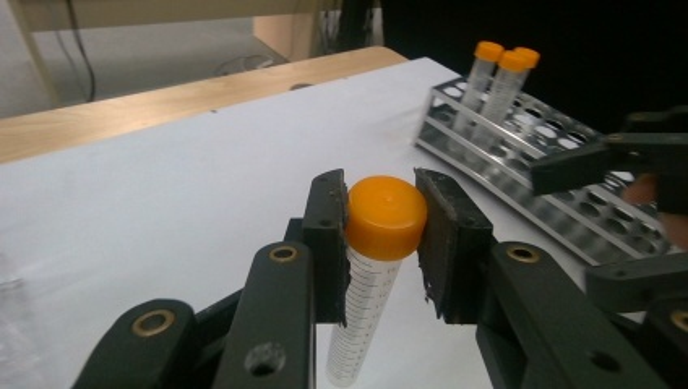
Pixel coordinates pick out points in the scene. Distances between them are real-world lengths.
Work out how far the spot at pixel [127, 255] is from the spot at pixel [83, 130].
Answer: 0.194 metres
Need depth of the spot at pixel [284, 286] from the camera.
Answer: 0.063 metres
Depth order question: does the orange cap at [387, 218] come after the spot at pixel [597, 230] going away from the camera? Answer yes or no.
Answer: no
